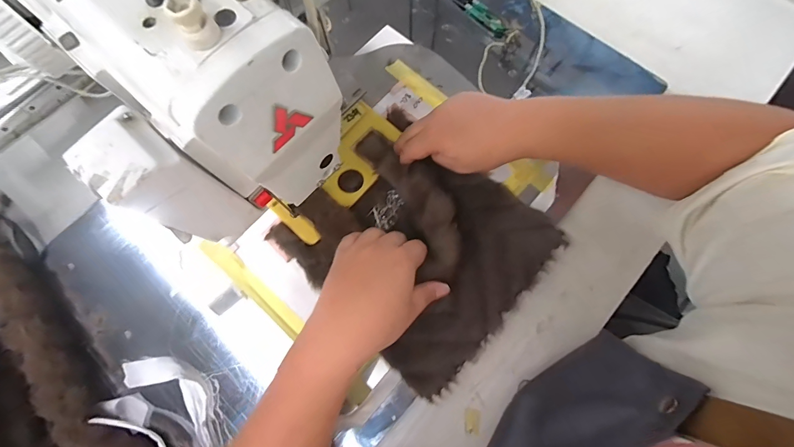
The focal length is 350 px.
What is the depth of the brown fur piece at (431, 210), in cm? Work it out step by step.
Edges: (354, 146), (512, 306)
Physical size ≈ 25.5 cm
Size in pixels = sqrt((512 - 354)^2 + (306 - 146)^2) = 225 px
Distance from the camera = focal length * physical size / size in pixels = 350 * 25.5 / 225 = 39.7 cm
